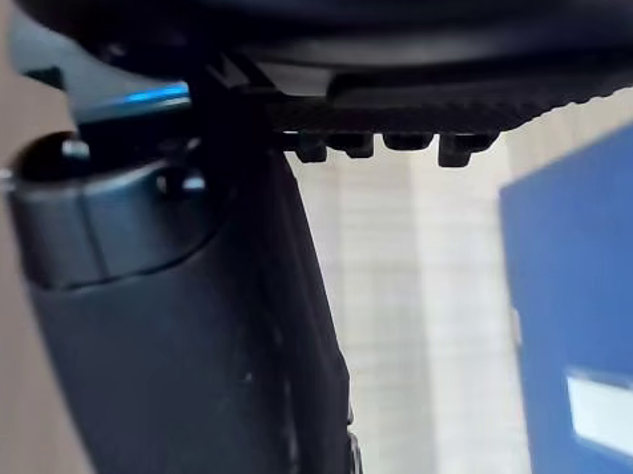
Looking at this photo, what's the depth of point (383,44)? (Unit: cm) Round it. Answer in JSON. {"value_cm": 5}
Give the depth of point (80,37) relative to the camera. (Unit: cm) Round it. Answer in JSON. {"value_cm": 5}
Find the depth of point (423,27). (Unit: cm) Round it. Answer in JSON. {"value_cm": 5}
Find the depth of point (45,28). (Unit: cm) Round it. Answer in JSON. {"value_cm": 5}
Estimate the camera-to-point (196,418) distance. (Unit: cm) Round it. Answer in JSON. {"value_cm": 5}
